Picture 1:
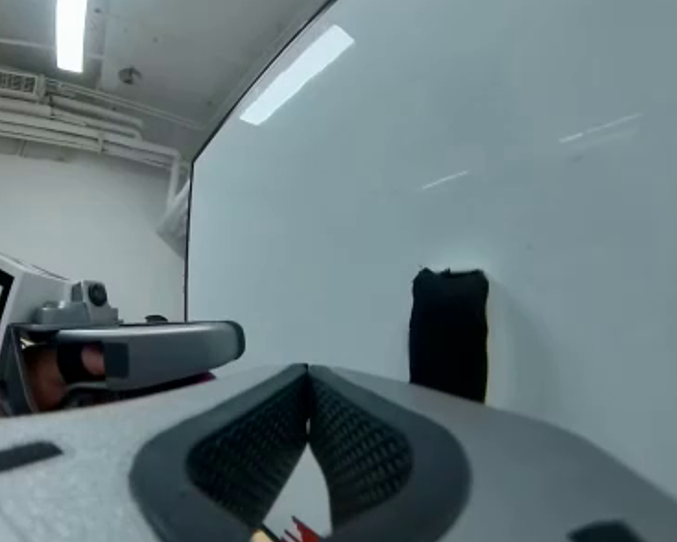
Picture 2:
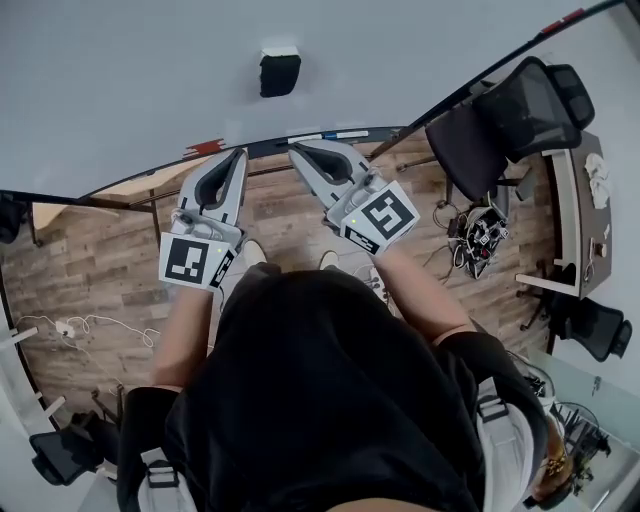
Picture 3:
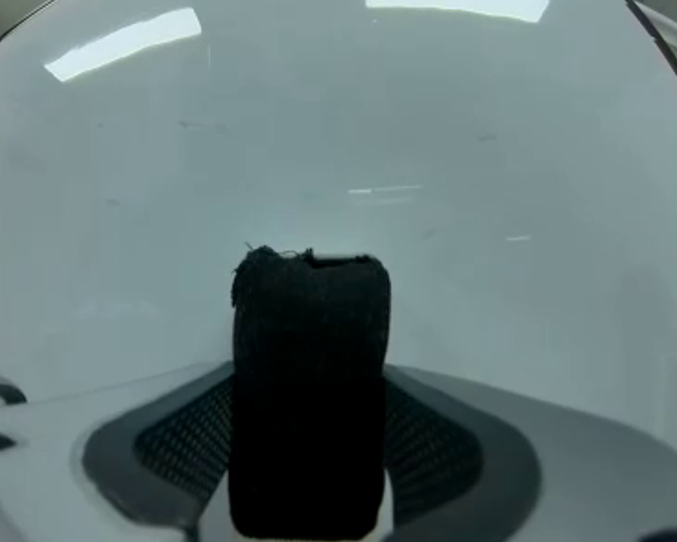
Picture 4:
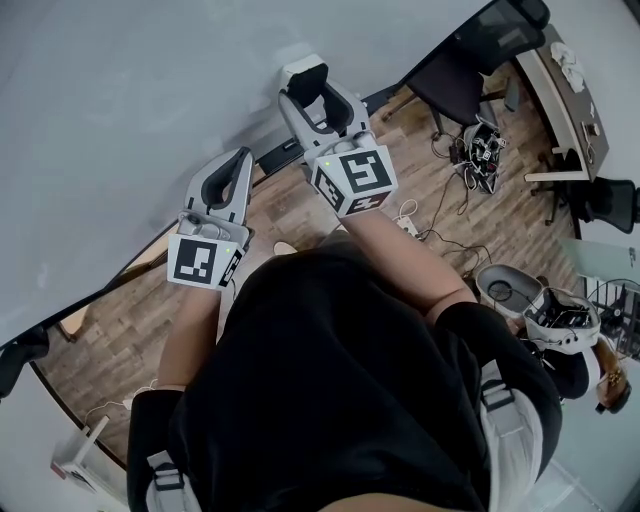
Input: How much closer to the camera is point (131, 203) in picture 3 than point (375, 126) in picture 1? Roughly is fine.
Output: 154 millimetres.
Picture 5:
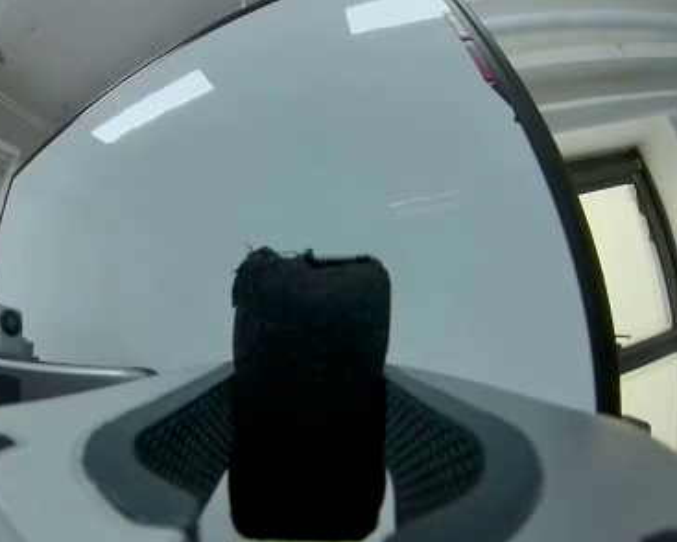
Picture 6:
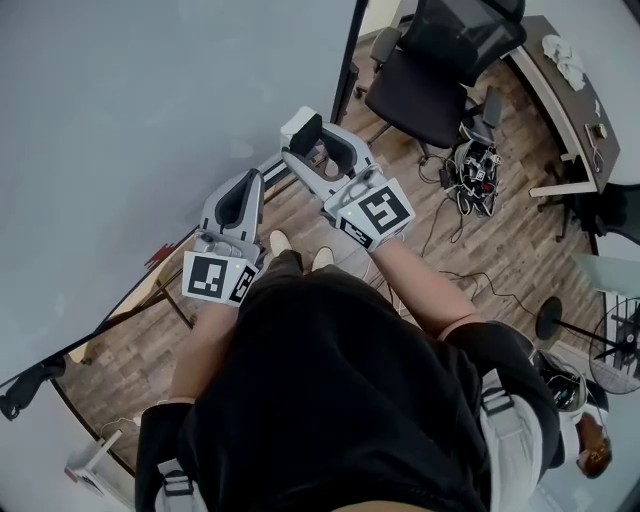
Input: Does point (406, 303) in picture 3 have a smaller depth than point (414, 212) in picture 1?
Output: Yes.
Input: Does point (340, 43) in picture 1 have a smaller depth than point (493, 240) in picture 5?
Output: No.
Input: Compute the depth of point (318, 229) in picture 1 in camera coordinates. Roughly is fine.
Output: 367 millimetres.
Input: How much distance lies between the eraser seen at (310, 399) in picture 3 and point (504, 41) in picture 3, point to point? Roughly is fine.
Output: 274 millimetres.
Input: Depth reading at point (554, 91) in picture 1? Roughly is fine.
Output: 165 millimetres.
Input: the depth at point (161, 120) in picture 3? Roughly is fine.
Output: 153 millimetres.
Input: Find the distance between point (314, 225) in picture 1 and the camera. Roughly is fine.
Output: 373 millimetres.
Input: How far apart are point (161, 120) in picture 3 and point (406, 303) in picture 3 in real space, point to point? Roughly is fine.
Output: 196 millimetres.
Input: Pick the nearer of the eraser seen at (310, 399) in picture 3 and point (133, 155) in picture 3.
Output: The eraser seen at (310, 399) in picture 3.
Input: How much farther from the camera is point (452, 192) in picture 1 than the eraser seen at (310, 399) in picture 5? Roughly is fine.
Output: 142 millimetres.
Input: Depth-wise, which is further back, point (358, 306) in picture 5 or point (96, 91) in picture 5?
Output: Point (96, 91) in picture 5.
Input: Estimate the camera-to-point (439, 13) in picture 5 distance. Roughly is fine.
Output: 241 millimetres.
